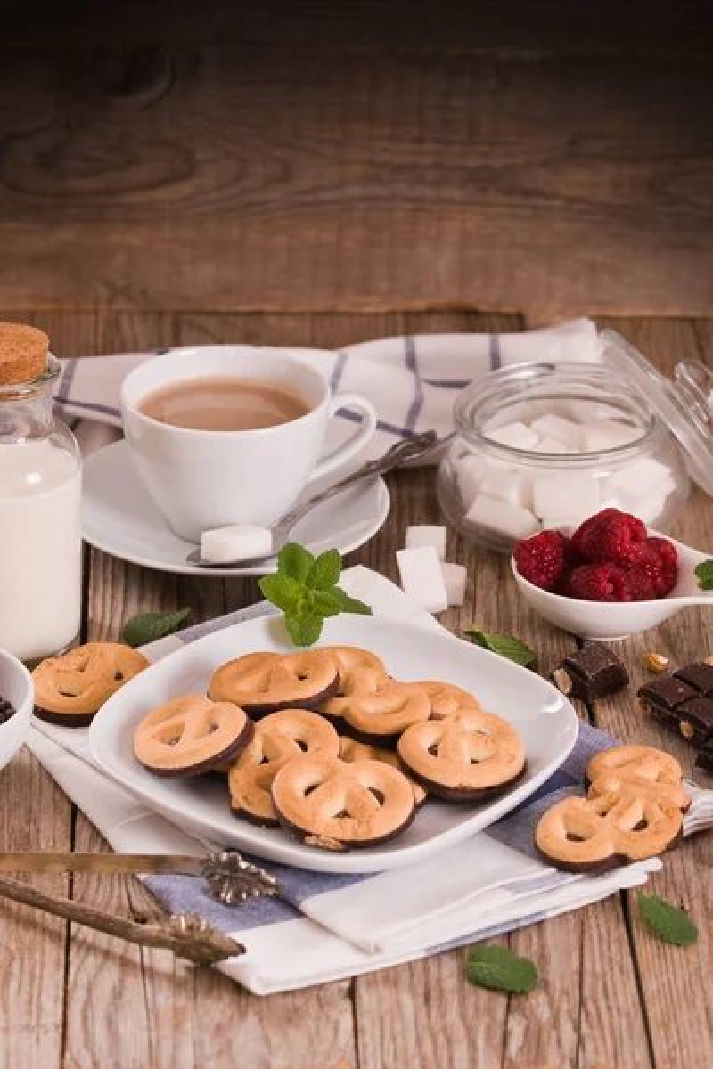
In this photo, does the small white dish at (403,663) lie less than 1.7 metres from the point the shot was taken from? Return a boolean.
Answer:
True
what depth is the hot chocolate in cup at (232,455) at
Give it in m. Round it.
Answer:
1.19 metres.
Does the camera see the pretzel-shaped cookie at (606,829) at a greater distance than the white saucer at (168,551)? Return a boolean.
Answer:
False
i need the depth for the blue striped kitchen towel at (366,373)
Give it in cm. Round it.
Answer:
140 centimetres.
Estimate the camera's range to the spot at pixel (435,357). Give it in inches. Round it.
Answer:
56 inches.
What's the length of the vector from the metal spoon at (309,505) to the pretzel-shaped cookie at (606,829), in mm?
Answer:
290 millimetres.
